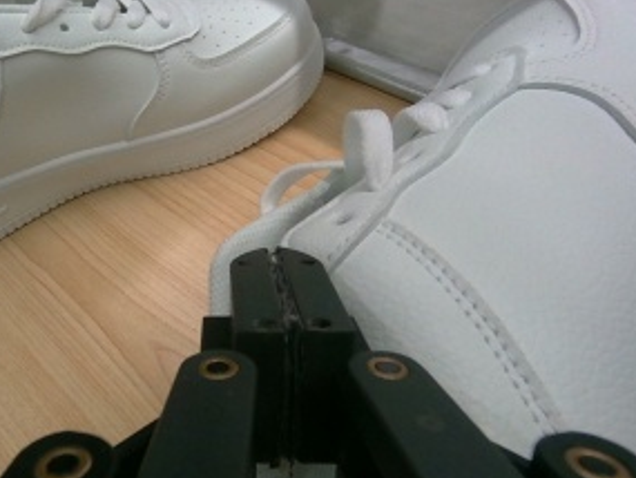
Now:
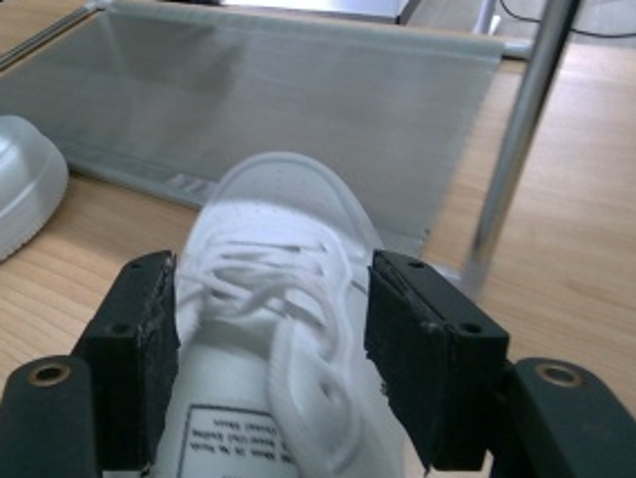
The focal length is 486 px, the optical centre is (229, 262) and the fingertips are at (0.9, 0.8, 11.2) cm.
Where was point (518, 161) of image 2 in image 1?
out of view
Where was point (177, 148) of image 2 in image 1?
[431, 35]
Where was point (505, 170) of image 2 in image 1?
out of view
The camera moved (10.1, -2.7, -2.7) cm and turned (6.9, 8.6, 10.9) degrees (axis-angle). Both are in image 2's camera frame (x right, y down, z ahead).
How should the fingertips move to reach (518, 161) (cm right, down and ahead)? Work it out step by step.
Match in image 1: out of view, so can't triangulate
Depth ≈ 19.0 cm
Right of the camera = (x - centre x) × depth / focal length = (518 - 229) × 19.0 / 486 = 11.3 cm
Down from the camera = (y - centre y) × depth / focal length = (161 - 262) × 19.0 / 486 = -3.9 cm
Offset = (right, down, depth) - fingertips = (11.3, -3.9, 19.0) - (0.9, 0.8, 11.2) = (10.4, -4.7, 7.8) cm
Between the fingers? no
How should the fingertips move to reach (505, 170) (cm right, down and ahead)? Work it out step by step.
Match in image 1: out of view, so can't triangulate
Depth ≈ 19.4 cm
Right of the camera = (x - centre x) × depth / focal length = (505 - 229) × 19.4 / 486 = 11.0 cm
Down from the camera = (y - centre y) × depth / focal length = (170 - 262) × 19.4 / 486 = -3.7 cm
Offset = (right, down, depth) - fingertips = (11.0, -3.7, 19.4) - (0.9, 0.8, 11.2) = (10.1, -4.5, 8.2) cm
Between the fingers? no
